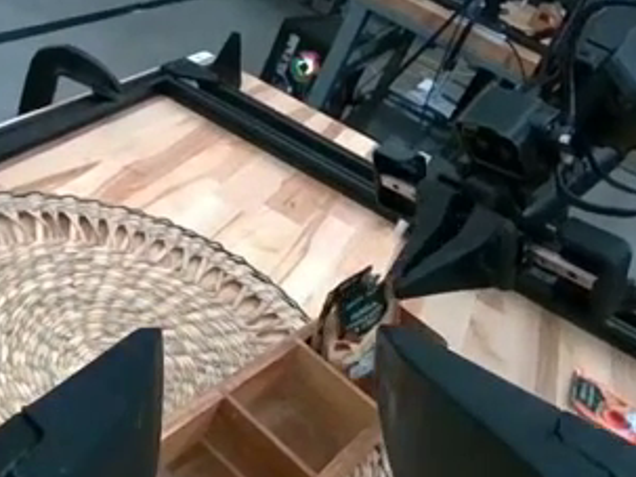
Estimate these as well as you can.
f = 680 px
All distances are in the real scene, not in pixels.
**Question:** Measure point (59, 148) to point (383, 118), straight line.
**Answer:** 259.9 cm.

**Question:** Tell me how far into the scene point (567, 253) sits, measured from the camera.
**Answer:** 43.6 cm.

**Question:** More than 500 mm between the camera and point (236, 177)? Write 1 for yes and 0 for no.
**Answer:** 1

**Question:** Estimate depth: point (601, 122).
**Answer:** 45.6 cm.

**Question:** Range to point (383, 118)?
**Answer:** 309.6 cm.

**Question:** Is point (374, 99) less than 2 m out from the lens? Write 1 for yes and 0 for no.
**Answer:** 0

